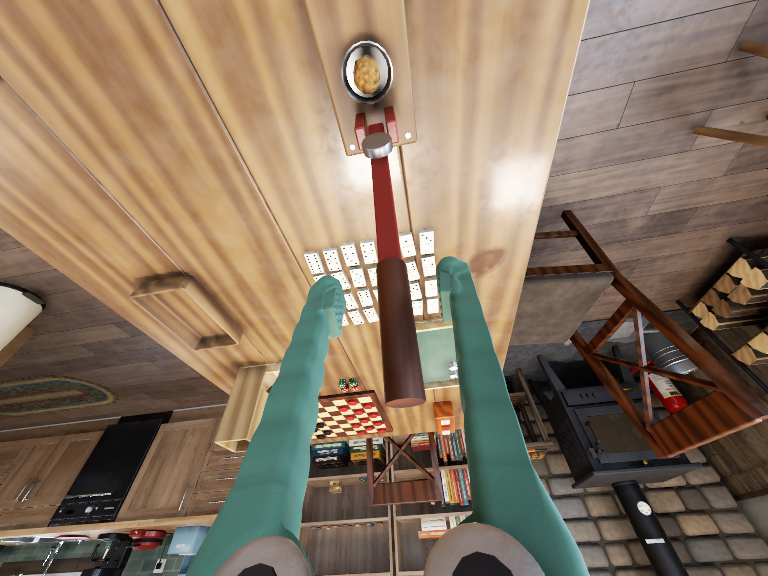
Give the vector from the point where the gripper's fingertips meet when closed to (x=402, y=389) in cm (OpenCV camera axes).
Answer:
(0.7, 5.7, -1.6)

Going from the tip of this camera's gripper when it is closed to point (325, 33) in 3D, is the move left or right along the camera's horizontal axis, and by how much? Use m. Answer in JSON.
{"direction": "left", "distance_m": 0.066}

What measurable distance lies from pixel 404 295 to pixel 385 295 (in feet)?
0.04

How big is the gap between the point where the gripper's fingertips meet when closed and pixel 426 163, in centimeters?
31.7

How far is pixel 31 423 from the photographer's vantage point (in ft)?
9.59

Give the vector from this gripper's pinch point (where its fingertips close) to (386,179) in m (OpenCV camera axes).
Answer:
(-0.001, -0.102, 0.097)

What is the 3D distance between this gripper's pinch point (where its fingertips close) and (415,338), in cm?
3.8

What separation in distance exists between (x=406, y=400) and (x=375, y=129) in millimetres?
296

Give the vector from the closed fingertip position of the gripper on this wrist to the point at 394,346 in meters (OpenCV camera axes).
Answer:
(0.003, 0.036, -0.001)

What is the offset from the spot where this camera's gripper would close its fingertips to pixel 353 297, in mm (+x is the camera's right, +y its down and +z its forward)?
(-70, 22, 446)

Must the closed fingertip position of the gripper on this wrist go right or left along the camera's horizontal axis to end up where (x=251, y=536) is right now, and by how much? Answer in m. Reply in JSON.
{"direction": "left", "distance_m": 0.028}

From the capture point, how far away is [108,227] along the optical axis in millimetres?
481

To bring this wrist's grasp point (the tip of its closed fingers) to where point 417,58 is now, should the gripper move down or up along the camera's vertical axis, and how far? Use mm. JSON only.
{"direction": "up", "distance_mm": 269}

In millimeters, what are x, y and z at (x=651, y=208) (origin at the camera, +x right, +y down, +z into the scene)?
(1282, -381, 1364)

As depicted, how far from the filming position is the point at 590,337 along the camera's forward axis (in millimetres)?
2130

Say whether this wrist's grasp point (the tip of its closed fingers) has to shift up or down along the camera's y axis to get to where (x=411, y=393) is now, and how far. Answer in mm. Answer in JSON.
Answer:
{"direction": "down", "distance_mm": 59}

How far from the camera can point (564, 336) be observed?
1.27 metres

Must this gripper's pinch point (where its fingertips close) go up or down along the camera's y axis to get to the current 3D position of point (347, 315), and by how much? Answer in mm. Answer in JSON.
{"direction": "down", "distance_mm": 66}

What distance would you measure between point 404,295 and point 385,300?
0.044 ft

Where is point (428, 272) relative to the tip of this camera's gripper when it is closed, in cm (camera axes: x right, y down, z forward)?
(8.6, -3.0, 39.7)
